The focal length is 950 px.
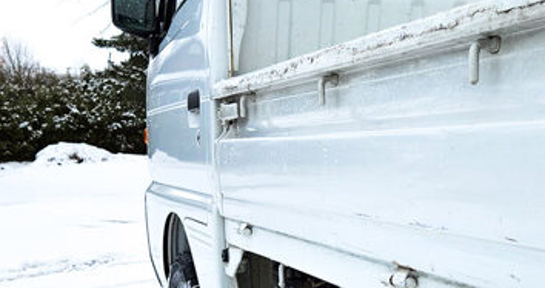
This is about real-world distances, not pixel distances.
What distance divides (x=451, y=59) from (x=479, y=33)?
0.16 metres

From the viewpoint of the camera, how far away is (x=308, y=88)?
2454mm

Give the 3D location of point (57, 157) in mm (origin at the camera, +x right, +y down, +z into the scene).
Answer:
(-5151, 366, 23783)

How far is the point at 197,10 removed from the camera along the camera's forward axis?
3711 mm

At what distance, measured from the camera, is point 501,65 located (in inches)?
60.3

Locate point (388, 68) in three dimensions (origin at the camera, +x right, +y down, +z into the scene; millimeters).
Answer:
(239, -155, 1959)

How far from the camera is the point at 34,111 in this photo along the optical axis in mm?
25115

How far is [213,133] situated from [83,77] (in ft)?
85.2

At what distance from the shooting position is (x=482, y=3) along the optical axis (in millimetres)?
1528

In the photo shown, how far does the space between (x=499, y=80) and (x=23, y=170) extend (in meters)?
22.3

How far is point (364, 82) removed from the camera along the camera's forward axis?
6.86ft

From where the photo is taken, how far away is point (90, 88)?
27157 millimetres

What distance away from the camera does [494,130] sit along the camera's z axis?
155cm

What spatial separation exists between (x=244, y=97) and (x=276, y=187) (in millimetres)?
470

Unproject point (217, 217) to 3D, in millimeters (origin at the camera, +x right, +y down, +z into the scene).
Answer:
(-190, 261, 3377)

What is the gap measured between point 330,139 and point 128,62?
26.6 meters

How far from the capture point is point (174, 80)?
420 centimetres

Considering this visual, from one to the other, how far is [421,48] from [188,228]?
2302 millimetres
